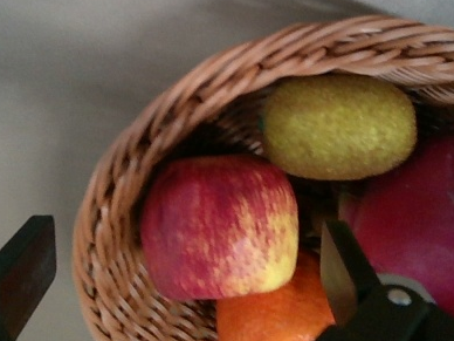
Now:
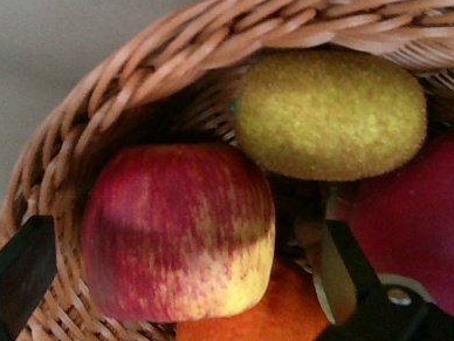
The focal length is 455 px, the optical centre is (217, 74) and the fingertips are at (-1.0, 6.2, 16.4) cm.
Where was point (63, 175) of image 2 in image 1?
[131, 186]
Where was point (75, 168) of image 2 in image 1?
[139, 180]
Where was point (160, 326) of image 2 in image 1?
[200, 310]
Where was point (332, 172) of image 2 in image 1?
[344, 173]
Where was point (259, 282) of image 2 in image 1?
[289, 264]
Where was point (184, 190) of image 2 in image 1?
[227, 193]
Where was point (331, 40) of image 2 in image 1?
[337, 67]
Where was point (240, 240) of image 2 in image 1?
[274, 231]
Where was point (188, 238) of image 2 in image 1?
[234, 231]
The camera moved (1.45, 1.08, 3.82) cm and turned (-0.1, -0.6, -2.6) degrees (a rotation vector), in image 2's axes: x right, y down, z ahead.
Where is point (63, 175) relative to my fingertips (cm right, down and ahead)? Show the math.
Match in image 1: (131, 186)
Lens distortion: small
Without the rotation = (131, 186) rotated by (0.1, 0.6, 2.6) degrees = (131, 181)
Disparity in x = 131 − 63 = 68 px
Pixels from centre = 131 − 217 = -86 px
Depth = (focal length × move right − pixels from centre × move ahead) ÷ disparity = (455 × 1.45 − (-86) × 3.82) ÷ 68 = (659.75 − (-328.52)) ÷ 68 = 988.27 ÷ 68 = 14.5 cm
Right of the camera = (x − centre x) × depth ÷ focal length = (63 − 217) × 14.5 ÷ 455 = -4.9 cm
Down from the camera = (y − centre y) × depth ÷ focal length = (175 − 74) × 14.5 ÷ 455 = 3.2 cm
Offset = (right, down, depth) − fingertips = (-4.9, 3.2, 14.5) − (-1.0, 6.2, 16.4) = (-3.9, -3.0, -1.9) cm
If I closed now, would that point be between the fingertips? no
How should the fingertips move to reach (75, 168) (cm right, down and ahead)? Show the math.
Match in image 1: (139, 180)
Lens distortion: small
Without the rotation = (139, 180) rotated by (0.1, 0.6, 2.6) degrees = (139, 175)
Disparity in x = 139 − 75 = 64 px
Pixels from centre = 139 − 217 = -78 px
Depth = (focal length × move right − pixels from centre × move ahead) ÷ disparity = (455 × 1.45 − (-78) × 3.82) ÷ 64 = (659.75 − (-297.96)) ÷ 64 = 957.71 ÷ 64 = 15.0 cm
Right of the camera = (x − centre x) × depth ÷ focal length = (75 − 217) × 15.0 ÷ 455 = -4.7 cm
Down from the camera = (y − centre y) × depth ÷ focal length = (168 − 74) × 15.0 ÷ 455 = 3.1 cm
Offset = (right, down, depth) − fingertips = (-4.7, 3.1, 15.0) − (-1.0, 6.2, 16.4) = (-3.7, -3.1, -1.4) cm
If I closed now, would that point be between the fingertips? no
